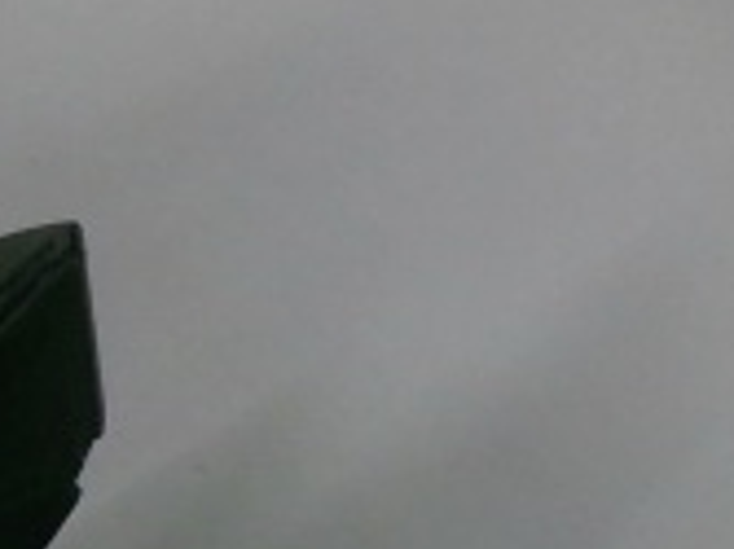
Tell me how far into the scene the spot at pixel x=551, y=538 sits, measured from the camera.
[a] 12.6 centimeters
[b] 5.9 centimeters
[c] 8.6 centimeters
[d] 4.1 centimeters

[a] 12.6 centimeters

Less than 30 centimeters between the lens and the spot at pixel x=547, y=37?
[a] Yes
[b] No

[a] Yes

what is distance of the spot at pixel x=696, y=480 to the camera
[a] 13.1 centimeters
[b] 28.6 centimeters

[a] 13.1 centimeters

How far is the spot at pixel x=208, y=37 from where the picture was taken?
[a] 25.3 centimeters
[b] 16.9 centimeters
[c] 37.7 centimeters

[b] 16.9 centimeters

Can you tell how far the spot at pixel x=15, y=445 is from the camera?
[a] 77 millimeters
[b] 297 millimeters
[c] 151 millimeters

[a] 77 millimeters

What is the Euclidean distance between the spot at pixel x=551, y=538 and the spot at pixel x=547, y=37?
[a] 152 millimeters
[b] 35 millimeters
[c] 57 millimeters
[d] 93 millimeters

[d] 93 millimeters

